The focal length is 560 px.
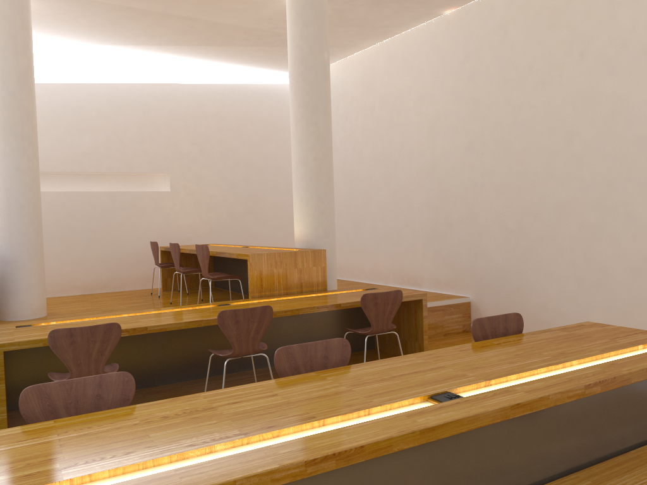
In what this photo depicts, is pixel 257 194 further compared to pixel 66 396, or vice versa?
pixel 257 194

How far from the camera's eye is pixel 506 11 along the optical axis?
5.45m

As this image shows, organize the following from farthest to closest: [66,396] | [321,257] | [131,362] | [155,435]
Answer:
[321,257] → [131,362] → [66,396] → [155,435]

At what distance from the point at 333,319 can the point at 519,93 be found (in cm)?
279

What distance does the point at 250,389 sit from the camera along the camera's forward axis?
7.02 ft

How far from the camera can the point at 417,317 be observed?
190 inches

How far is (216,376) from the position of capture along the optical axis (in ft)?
15.1

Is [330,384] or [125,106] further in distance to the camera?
[125,106]

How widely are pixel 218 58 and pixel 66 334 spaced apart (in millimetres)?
5699

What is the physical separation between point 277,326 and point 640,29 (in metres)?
3.75

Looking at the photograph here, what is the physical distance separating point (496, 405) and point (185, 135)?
7140 millimetres

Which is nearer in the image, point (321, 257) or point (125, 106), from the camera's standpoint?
point (321, 257)

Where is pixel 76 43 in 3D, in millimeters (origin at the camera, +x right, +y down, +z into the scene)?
(-3114, -2516, 7071)

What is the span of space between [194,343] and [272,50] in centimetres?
457

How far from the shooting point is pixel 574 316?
195 inches

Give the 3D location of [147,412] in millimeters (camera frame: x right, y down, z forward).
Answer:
(-604, 582, 1923)

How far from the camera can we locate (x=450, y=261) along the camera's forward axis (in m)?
6.31

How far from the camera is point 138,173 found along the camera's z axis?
793 centimetres

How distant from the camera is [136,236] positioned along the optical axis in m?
7.86

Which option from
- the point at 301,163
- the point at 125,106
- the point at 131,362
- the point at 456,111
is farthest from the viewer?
the point at 125,106

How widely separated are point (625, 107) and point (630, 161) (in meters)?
0.43

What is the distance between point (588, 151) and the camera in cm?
476

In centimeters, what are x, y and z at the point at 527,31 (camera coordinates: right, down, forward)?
(191, -197, 524)
